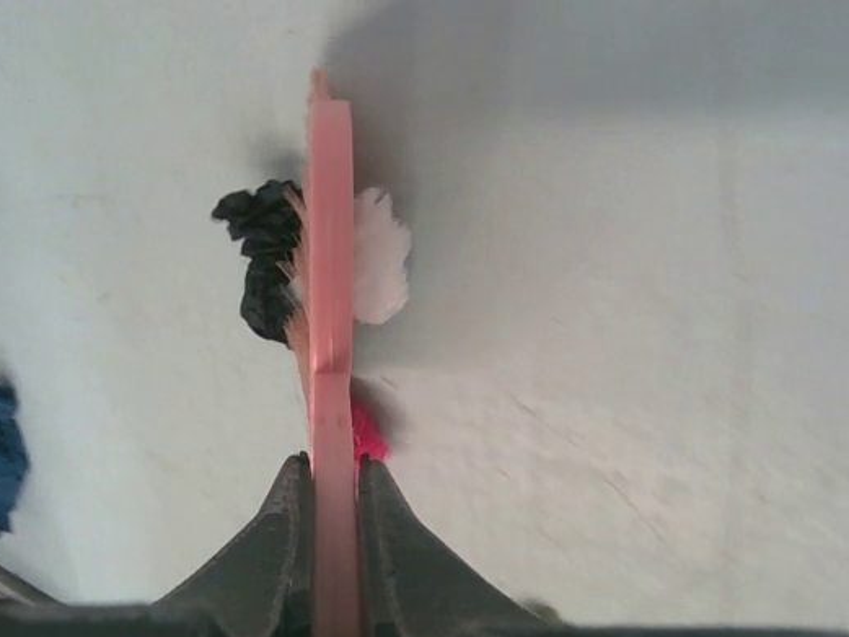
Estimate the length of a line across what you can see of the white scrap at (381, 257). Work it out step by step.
Actual size ≈ 4.4 cm
Edges: (380, 325), (383, 191)
Size in the image = √((383 - 380)² + (325 - 191)²) = 134 px
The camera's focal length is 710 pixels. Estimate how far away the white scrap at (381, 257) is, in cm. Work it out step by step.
Distance = focal length × actual size / size in the image = 710 × 4.4 / 134 = 23.3 cm
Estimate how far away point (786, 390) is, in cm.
18.6
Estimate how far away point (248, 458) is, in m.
0.336
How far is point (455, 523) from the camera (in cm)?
27.2
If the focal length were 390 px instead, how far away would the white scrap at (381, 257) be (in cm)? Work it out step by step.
Distance = focal length × actual size / size in the image = 390 × 4.4 / 134 = 12.8 cm
